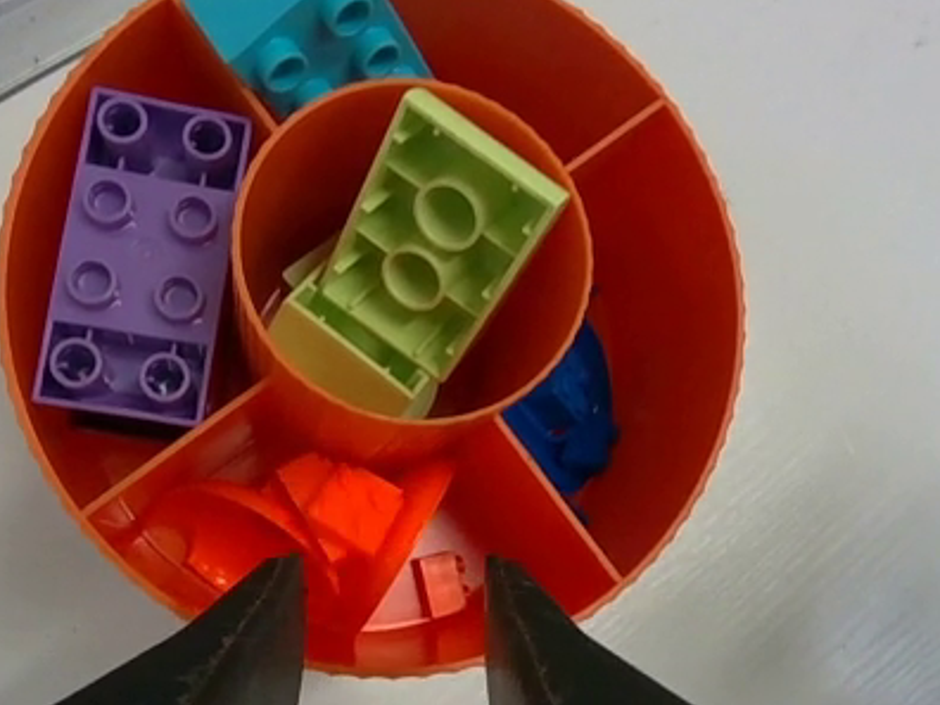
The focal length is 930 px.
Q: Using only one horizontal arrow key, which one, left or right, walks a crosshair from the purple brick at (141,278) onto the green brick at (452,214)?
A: right
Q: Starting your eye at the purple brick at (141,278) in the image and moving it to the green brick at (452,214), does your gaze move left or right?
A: right
